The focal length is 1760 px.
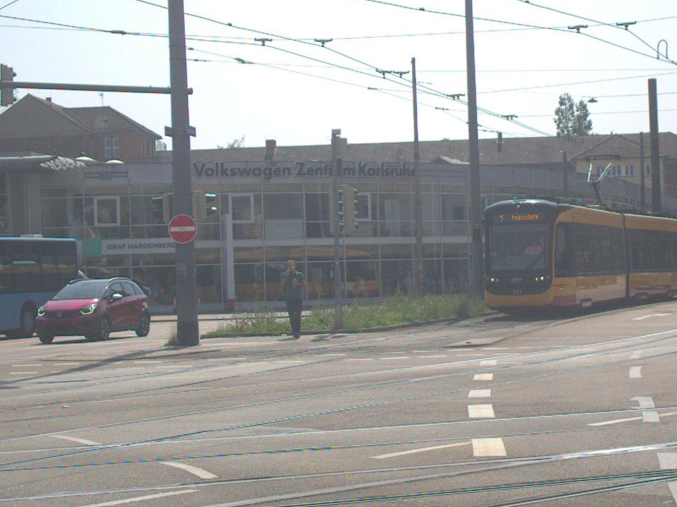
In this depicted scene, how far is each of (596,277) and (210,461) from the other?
39.3 m

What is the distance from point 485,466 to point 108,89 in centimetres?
2548

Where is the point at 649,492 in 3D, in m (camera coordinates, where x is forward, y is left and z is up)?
(11.25, -1.99, -1.52)

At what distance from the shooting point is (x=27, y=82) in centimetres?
3793

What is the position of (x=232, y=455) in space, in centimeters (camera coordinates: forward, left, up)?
(1429, 86, -163)

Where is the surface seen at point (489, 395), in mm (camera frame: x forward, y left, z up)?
(20070, -1726, -1602)

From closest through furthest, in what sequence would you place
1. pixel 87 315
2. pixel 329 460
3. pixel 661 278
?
pixel 329 460 < pixel 87 315 < pixel 661 278

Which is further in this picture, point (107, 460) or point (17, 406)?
point (17, 406)

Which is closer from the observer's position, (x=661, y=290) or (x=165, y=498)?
(x=165, y=498)

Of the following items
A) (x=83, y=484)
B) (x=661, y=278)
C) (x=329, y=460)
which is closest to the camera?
(x=83, y=484)

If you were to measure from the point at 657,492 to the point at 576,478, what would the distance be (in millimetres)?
908

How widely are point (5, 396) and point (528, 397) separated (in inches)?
288

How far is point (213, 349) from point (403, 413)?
16.2 metres

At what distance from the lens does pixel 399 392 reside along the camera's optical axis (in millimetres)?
21403

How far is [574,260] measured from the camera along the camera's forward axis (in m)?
50.8

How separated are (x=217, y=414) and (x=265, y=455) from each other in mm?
4265

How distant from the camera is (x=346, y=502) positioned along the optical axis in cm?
1121

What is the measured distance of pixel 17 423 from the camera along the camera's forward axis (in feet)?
59.7

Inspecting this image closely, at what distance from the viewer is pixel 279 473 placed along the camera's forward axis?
12.8 meters

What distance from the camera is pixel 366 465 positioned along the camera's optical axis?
1318cm

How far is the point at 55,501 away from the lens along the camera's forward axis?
458 inches

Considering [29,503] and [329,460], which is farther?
[329,460]

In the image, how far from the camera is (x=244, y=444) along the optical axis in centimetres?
1522
